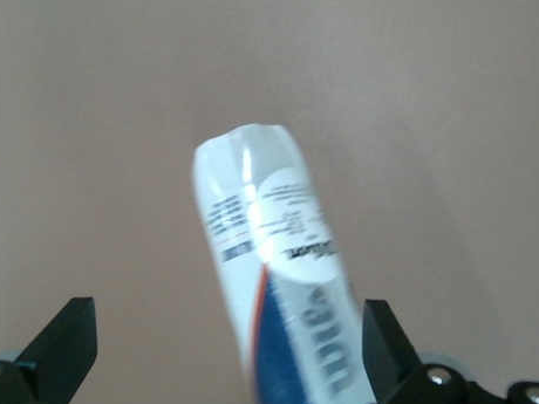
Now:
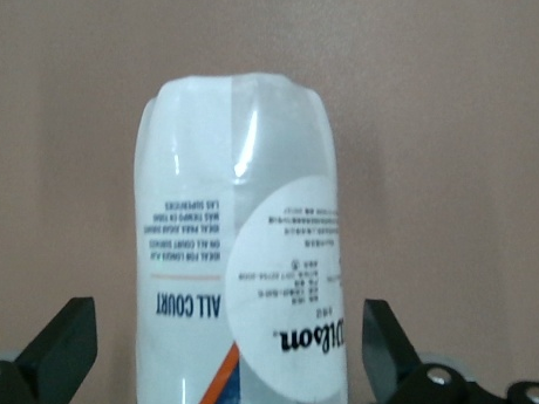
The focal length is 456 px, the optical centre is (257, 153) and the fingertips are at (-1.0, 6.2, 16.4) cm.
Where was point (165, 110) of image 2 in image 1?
[200, 160]
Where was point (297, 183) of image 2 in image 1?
[275, 173]
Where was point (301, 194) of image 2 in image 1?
[280, 179]
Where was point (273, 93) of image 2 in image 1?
[252, 133]
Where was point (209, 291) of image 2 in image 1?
[244, 239]
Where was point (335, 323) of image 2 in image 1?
[322, 243]
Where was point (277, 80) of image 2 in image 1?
[252, 126]
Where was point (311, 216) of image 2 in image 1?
[289, 188]
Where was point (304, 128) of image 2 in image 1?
[274, 145]
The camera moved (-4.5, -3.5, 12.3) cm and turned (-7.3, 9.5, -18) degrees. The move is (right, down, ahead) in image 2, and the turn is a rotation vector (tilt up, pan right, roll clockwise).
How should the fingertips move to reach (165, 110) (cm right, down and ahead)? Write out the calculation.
In image 1: (200, 160)
Lens distortion: small
With the camera's turn undone = (200, 160) rotated by (7.3, -9.5, 18) degrees = (131, 71)
Parallax in y = 71 − 110 = -39 px
Pixels from centre = 71 − 153 = -82 px
Depth = (focal length × move down − pixels from centre × move ahead) ÷ parallax = (456 × (-3.5) − (-82) × 12.3) ÷ (-39) = (-1596 − (-1008.6)) ÷ (-39) = -587.4 ÷ (-39) = 15.1 cm
Right of the camera = (x − centre x) × depth ÷ focal length = (165 − 257) × 15.1 ÷ 456 = -3.0 cm
Down from the camera = (y − centre y) × depth ÷ focal length = (110 − 153) × 15.1 ÷ 456 = -1.4 cm
From the fingertips = (right, down, depth) − fingertips = (-3.0, -1.4, 15.1) − (-1.0, 6.2, 16.4) = (-2.0, -7.6, -1.3) cm
Would closing now pinch that exact spot? no
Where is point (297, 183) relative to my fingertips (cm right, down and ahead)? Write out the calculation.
In image 1: (275, 173)
Lens distortion: small
With the camera's turn undone = (275, 173) rotated by (7.3, -9.5, 18) degrees = (202, 108)
Parallax in x = 202 − 297 = -95 px
Pixels from centre = 202 − 257 = -55 px
Depth = (focal length × move right − pixels from centre × move ahead) ÷ parallax = (456 × (-4.5) − (-55) × 12.3) ÷ (-95) = (-2052 − (-676.5)) ÷ (-95) = -1375.5 ÷ (-95) = 14.5 cm
Right of the camera = (x − centre x) × depth ÷ focal length = (297 − 257) × 14.5 ÷ 456 = 1.3 cm
Down from the camera = (y − centre y) × depth ÷ focal length = (183 − 153) × 14.5 ÷ 456 = 1.0 cm
From the fingertips = (right, down, depth) − fingertips = (1.3, 1.0, 14.5) − (-1.0, 6.2, 16.4) = (2.3, -5.2, -1.9) cm
Would closing now pinch that exact spot? no
